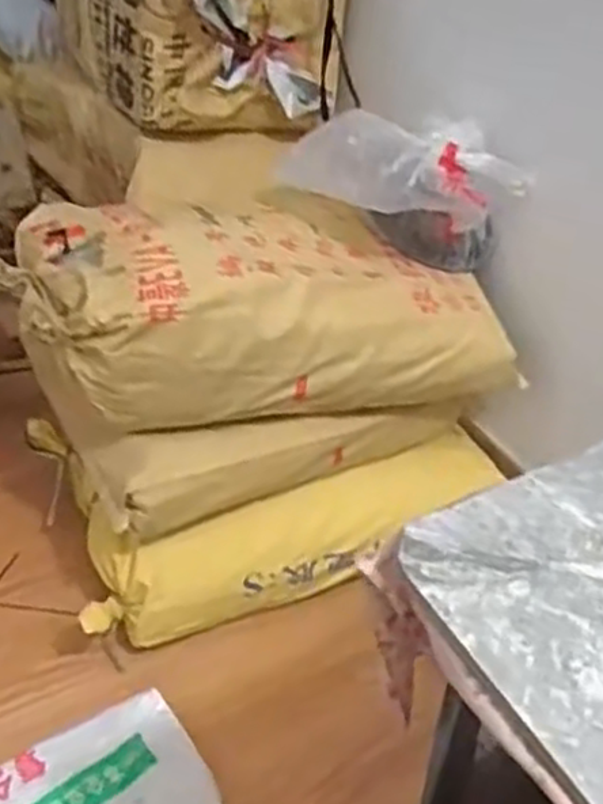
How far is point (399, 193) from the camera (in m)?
1.150
